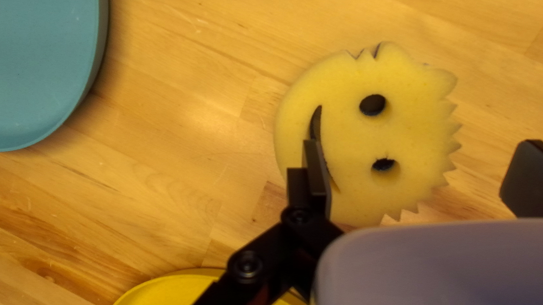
What's the range from the camera to the smiley-face sponge at (364, 138) (centimeters)?
19.1
How far is the spot at pixel (498, 271) from where the picture was taken (centimeters)?
6.8
Which of the spot at pixel (78, 195) and the spot at pixel (187, 120) is at the greater distance from the camera?
spot at pixel (78, 195)
Work out how far the spot at pixel (110, 3) is from the camera's viewpoint. Use centimeters.
23.5
